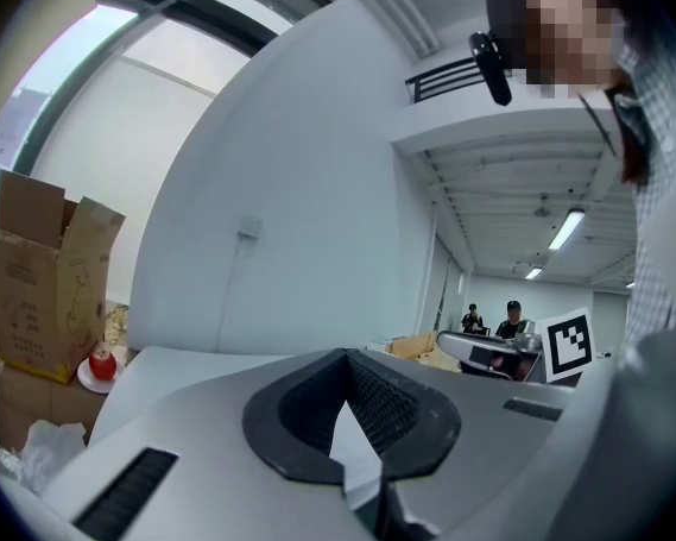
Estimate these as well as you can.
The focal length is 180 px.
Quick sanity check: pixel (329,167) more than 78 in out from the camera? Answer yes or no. no
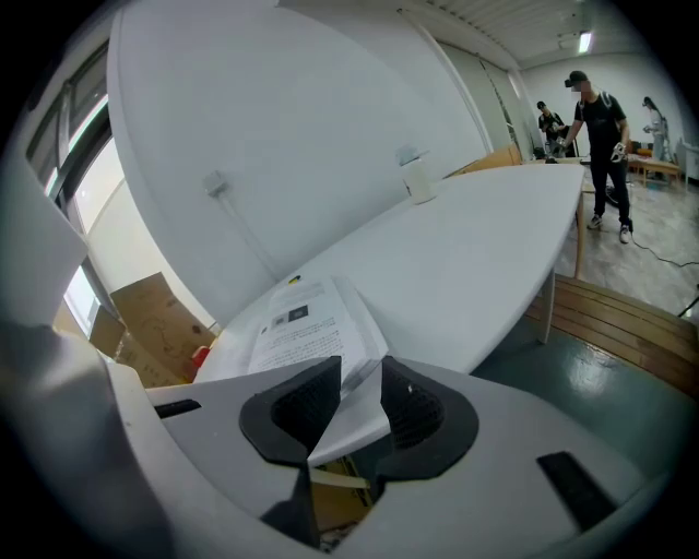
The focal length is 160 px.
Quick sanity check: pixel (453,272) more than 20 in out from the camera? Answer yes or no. no
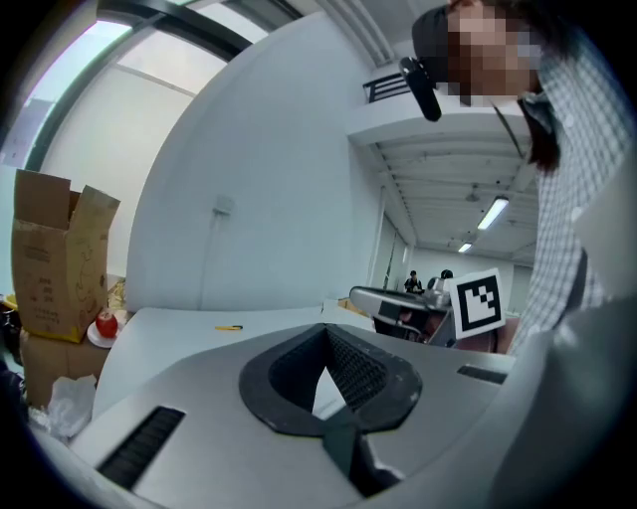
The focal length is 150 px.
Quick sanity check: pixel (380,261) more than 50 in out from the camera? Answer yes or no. yes
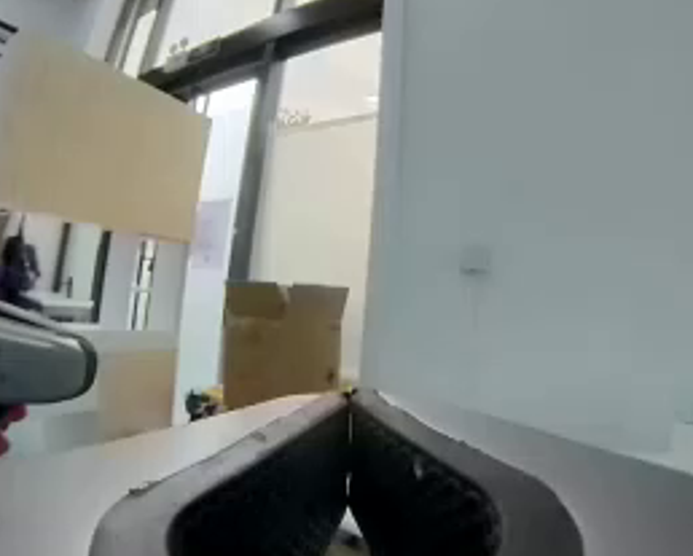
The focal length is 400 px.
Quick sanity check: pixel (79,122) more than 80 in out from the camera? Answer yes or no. no
